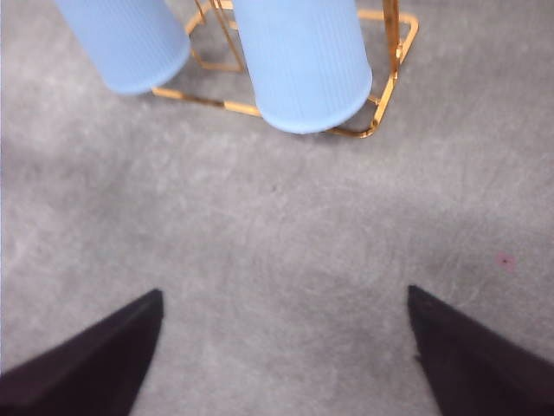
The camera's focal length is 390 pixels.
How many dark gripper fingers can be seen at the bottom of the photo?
There are two dark gripper fingers at the bottom of the photo.

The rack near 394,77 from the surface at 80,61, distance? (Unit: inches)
13.8 in

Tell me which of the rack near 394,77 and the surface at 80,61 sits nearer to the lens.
The rack near 394,77

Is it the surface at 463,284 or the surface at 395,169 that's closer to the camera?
The surface at 463,284

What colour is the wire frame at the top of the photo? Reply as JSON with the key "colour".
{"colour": "gold"}

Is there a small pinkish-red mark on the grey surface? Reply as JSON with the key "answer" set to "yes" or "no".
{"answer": "yes"}

